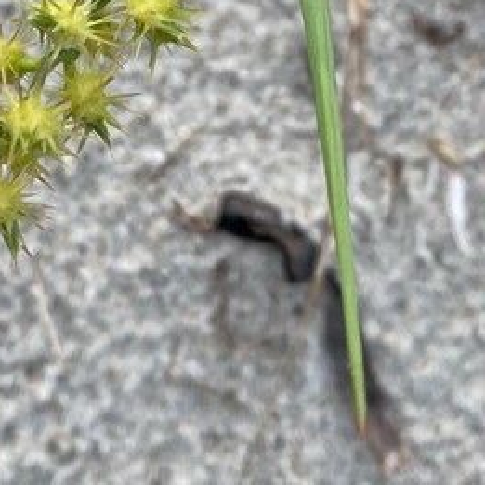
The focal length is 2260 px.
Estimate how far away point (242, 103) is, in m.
0.32
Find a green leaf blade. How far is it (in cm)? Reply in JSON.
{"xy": [322, 65], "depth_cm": 23.0}
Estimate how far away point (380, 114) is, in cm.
31.9
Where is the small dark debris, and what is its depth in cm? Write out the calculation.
Position in the image: (300, 270)
Opposite edges: (240, 192), (404, 459)
Size in pixels = √((404 - 240)² + (459 - 192)²) = 313 px
Actual size ≈ 4.4 cm
Depth = focal length · actual size / size in pixels = 2260 · 4.4 / 313 = 31.8 cm
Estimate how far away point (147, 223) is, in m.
0.32
